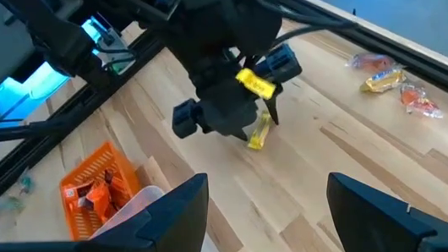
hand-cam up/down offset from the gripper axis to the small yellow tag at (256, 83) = Up 0.5 centimeters
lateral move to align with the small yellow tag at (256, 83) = Left 0.2 centimeters
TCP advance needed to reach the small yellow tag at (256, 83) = 21.5 centimeters
